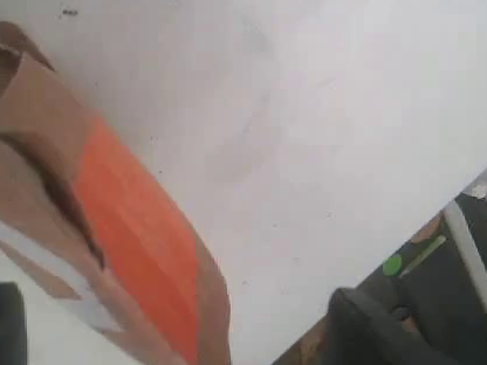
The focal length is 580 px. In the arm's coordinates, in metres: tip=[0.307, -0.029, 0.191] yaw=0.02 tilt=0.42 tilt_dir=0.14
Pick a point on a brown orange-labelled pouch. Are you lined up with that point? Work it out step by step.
Brown orange-labelled pouch: at (107, 225)
Where the gripper would land: (130, 276)
Error right in the image ≈ -0.004 m
Error up in the image ≈ 0.010 m
Image right, in the arm's axes = (cos(yaw), sin(yaw)) = (cos(0.02), sin(0.02)) = (1.000, 0.020)
Image up, in the arm's axes = (-sin(yaw), cos(yaw)) = (-0.020, 1.000)
Move = error right × image right + error up × image up = -0.004 × (1.000, 0.020) + 0.010 × (-0.020, 1.000) = (-0.004, 0.010) m
Goal = tip + move = (0.307, -0.029) + (-0.004, 0.010) = (0.303, -0.019) m
Length of the move = √((-0.004)² + 0.010²) = 0.011 m
Lined up (within 0.02 m)? 0.011 < 0.02, so yes
